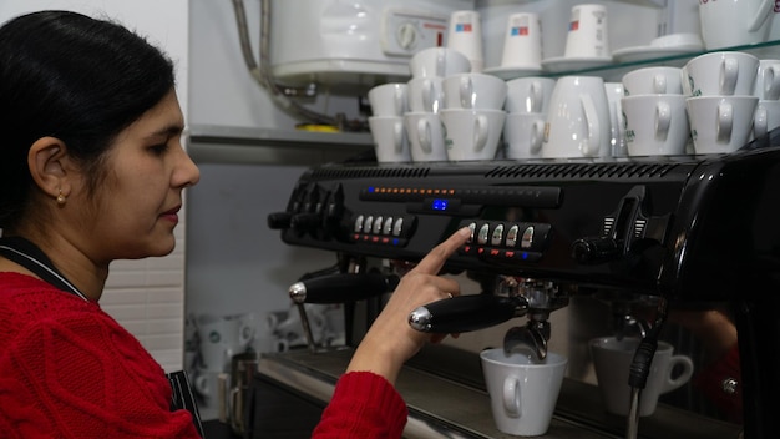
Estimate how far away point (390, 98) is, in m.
1.191
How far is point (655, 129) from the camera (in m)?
0.825
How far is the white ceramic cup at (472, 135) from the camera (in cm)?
102.7
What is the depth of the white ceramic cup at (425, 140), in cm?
110.1
